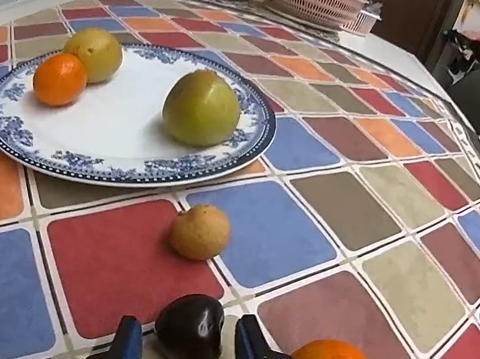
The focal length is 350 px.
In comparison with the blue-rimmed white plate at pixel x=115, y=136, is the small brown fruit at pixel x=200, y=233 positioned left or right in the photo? right
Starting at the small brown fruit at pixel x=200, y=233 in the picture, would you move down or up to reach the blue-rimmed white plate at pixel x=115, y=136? up
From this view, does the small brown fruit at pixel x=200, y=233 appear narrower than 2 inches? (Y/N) Y.
